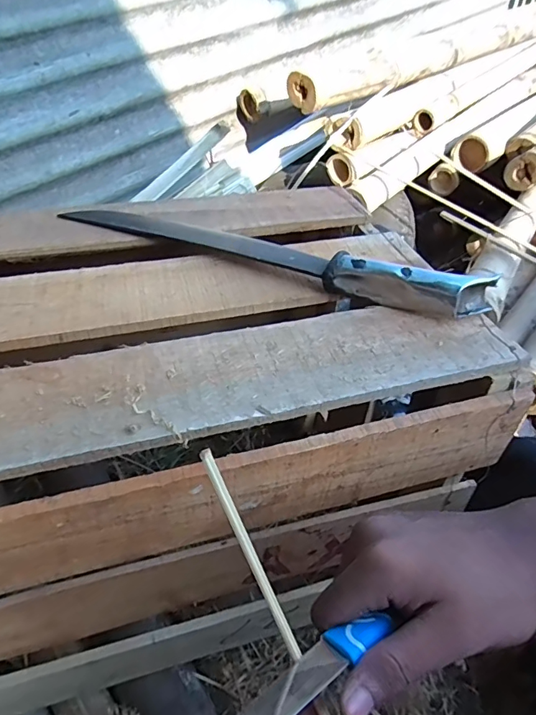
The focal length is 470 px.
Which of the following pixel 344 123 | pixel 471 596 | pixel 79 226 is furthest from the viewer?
pixel 344 123

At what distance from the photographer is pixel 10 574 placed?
29.7 centimetres

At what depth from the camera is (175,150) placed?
3.404ft

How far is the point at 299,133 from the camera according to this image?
106.7 cm

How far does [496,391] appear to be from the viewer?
34.2 centimetres

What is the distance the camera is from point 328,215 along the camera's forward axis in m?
0.51

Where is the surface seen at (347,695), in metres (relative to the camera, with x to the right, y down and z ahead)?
(0.033, 0.138, 0.193)

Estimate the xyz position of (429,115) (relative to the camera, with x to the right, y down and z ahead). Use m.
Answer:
(0.319, -0.477, 0.934)

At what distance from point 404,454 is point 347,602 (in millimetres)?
140

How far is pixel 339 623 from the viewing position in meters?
0.23

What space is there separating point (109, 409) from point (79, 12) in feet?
2.79

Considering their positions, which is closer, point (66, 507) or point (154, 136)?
point (66, 507)

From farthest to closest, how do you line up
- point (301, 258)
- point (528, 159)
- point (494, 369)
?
point (528, 159) > point (301, 258) > point (494, 369)

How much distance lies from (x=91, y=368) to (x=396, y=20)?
151.1 centimetres

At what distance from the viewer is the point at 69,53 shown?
2.715 feet

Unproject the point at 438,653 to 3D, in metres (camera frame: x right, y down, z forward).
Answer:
(0.074, 0.128, 0.204)

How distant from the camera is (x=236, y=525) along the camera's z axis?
0.23 meters

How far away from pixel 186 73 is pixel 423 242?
2.113 ft

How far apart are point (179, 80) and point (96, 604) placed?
99.3 cm

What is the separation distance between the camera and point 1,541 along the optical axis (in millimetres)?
270

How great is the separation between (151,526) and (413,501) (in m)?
0.23

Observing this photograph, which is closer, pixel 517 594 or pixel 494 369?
pixel 517 594

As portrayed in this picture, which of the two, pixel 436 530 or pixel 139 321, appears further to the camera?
pixel 139 321
